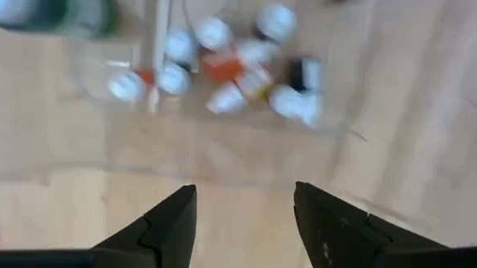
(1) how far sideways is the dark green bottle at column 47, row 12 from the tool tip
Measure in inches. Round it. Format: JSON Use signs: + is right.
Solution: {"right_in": -4}
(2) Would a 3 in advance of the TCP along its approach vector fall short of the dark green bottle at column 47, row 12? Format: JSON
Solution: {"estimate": false}
